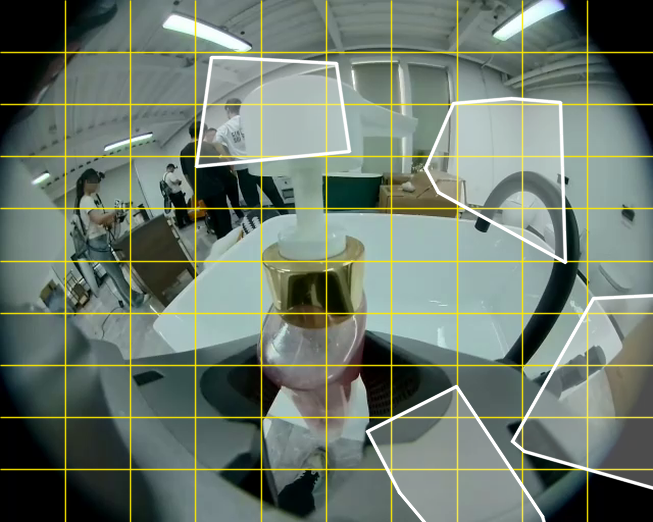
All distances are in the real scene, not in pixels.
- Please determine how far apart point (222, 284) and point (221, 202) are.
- It comes to 5.3 feet.
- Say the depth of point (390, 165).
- 7.1 feet, roughly.
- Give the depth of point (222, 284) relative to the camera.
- Roughly 1.3 feet.
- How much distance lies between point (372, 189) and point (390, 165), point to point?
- Best guess: 2.3 feet.
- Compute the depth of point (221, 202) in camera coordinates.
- I'd say 4.9 feet.
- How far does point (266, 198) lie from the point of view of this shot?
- Estimated at 7.8 feet.
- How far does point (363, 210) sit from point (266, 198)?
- Around 5.3 feet, point to point.
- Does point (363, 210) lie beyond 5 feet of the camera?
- Yes.
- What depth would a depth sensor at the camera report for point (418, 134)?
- Roughly 5.8 feet from the viewpoint.
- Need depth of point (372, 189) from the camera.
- 6.5 feet.
